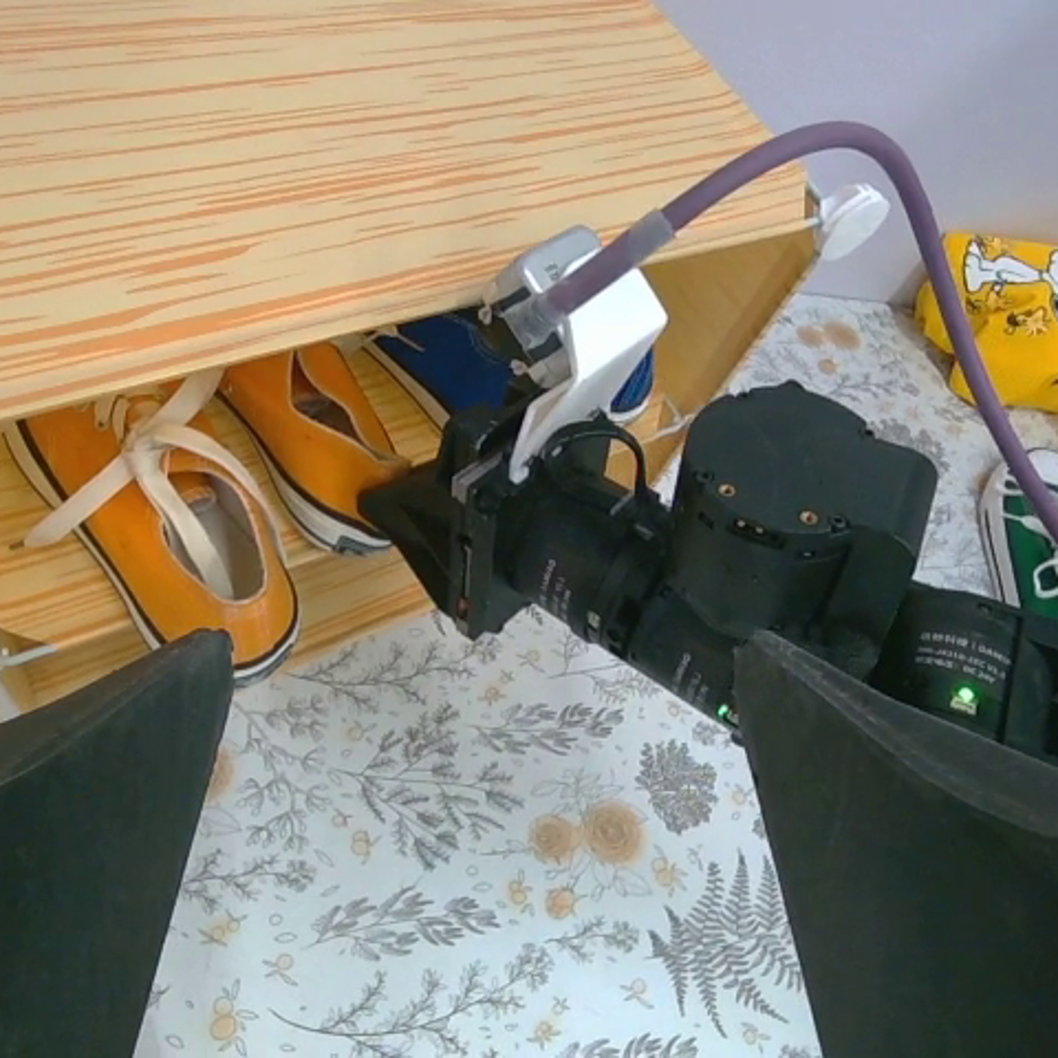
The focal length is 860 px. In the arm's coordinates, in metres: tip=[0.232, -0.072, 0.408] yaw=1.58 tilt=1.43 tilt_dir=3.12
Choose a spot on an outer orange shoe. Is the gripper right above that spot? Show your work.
Outer orange shoe: at (303, 406)
Where the gripper would land: (318, 935)
Error right in the image ~ -0.044 m
Error up in the image ~ 0.208 m
Image right, in the arm's axes = (cos(yaw), sin(yaw)) = (cos(1.58), sin(1.58)) = (-0.009, 1.000)
Image up, in the arm's axes = (-sin(yaw), cos(yaw)) = (-1.000, -0.009)
Move = error right * image right + error up * image up = -0.044 * (-0.009, 1.000) + 0.208 * (-1.000, -0.009) = (-0.208, -0.046) m
Goal = tip + move = (0.232, -0.072) + (-0.208, -0.046) = (0.024, -0.118) m
Length of the move = sqrt((-0.208)**2 + (-0.046)**2) = 0.213 m
Lined up (within 0.02 m)? 0.213 >= 0.02, so no
